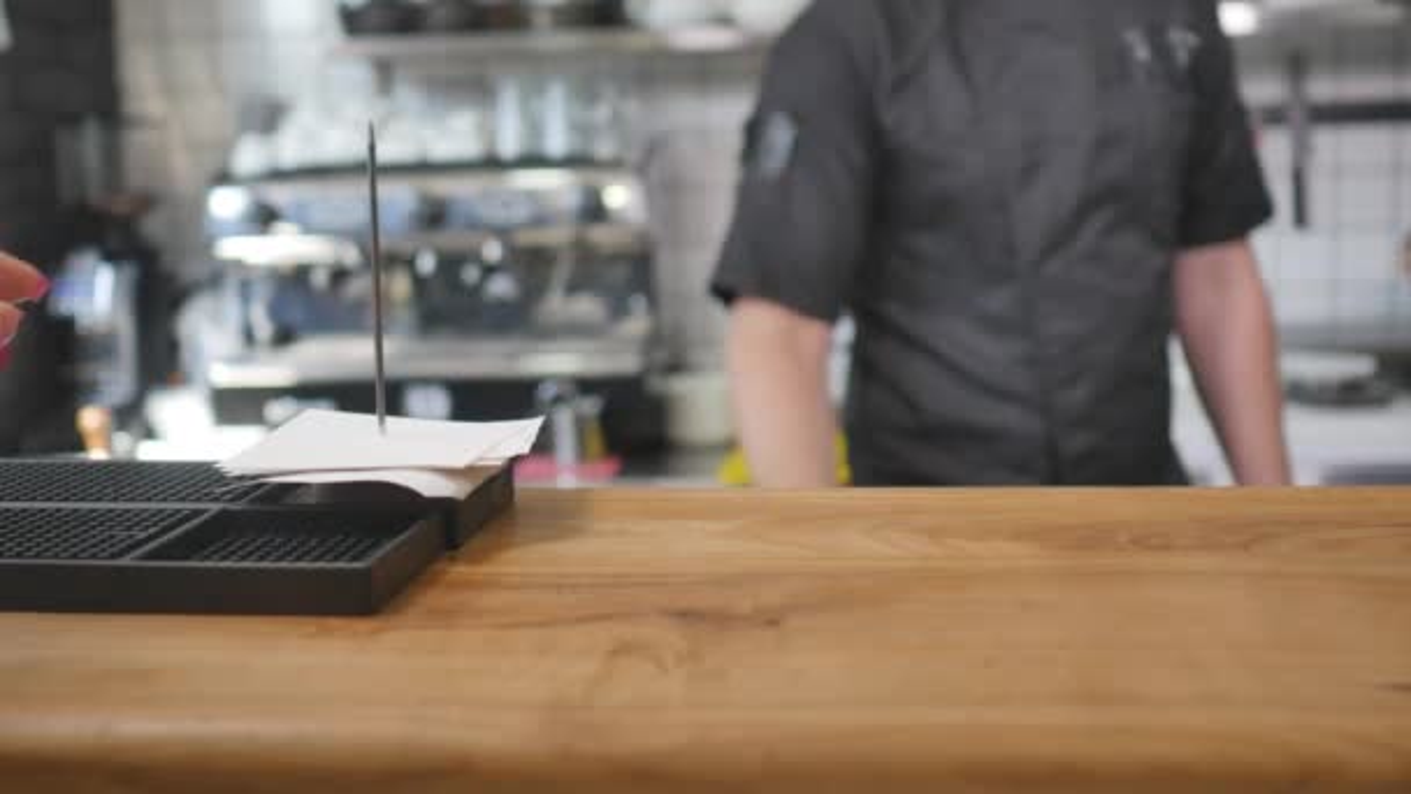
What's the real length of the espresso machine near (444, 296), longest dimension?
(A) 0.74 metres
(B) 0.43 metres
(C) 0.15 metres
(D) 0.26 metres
A
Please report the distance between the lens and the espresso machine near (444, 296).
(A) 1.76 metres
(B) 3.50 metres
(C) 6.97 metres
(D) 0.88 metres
B
